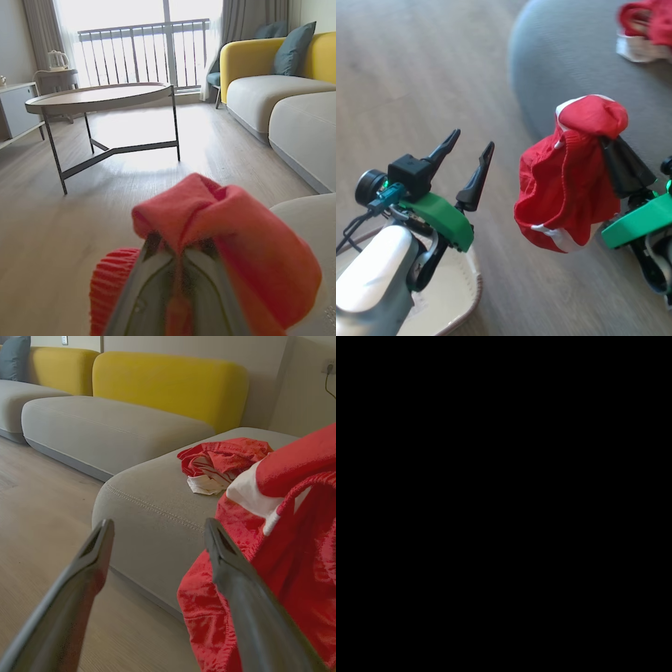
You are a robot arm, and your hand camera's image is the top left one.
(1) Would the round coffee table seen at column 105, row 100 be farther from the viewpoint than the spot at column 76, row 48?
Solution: No
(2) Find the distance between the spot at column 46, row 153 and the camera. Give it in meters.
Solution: ~2.293m
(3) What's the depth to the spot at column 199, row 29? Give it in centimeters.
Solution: ~345.6cm
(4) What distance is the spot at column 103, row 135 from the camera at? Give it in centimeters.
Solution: ~252.8cm
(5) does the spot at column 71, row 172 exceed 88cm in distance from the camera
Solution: Yes
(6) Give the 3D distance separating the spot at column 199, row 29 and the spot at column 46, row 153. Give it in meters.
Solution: ~2.309m
